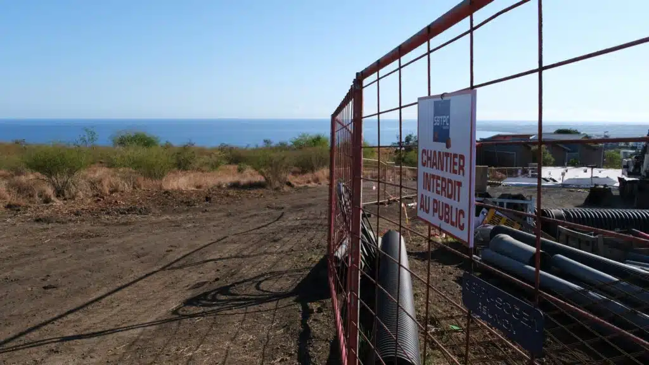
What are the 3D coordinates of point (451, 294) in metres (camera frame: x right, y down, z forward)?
(1.61, 1.43, 6.41)

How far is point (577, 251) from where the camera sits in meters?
5.80

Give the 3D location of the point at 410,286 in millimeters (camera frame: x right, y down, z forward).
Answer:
(871, 1050, 5121)

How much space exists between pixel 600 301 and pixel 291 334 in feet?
9.27

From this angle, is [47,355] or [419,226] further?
[419,226]

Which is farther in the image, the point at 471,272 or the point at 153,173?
the point at 153,173

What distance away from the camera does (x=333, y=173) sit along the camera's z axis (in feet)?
21.3

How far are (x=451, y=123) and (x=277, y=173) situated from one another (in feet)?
63.8

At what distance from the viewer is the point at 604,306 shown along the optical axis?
4488 millimetres

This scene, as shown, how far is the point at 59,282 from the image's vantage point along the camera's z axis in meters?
7.28

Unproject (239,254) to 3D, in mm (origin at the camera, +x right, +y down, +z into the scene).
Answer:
(-1458, 1239, 8703)

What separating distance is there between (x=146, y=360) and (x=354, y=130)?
282 centimetres

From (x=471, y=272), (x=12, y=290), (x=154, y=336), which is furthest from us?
(x=12, y=290)

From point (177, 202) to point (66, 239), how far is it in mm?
5276

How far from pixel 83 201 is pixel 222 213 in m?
4.69

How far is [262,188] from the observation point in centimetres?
2047

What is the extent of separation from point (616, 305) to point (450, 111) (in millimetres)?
3788

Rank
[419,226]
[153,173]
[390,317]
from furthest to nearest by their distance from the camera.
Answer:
[153,173], [419,226], [390,317]

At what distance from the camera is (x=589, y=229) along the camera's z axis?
3.95ft

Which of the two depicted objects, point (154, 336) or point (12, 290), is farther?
point (12, 290)

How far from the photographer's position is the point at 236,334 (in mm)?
5105

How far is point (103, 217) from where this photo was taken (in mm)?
13133

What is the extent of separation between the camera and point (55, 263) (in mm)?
8438
